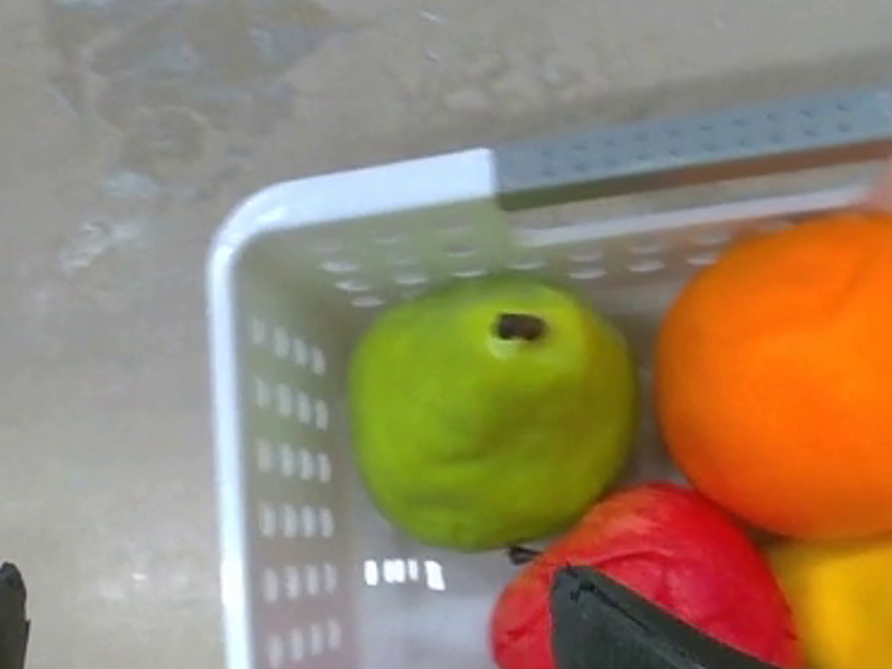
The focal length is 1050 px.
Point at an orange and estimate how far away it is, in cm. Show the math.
Location: (842, 351)
Edges: (804, 224), (881, 531)
Span in the image = sqrt((881 - 804)^2 + (531 - 224)^2) = 317 px
True span: about 6.7 cm
Depth = focal length * true span / span in the image = 1050 * 6.7 / 317 = 22.2 cm
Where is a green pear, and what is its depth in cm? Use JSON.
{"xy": [487, 363], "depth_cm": 21.1}
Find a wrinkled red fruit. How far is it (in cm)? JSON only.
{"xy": [658, 538], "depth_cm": 22.6}
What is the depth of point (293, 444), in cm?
26.1
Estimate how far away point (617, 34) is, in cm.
29.9
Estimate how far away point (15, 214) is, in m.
0.347
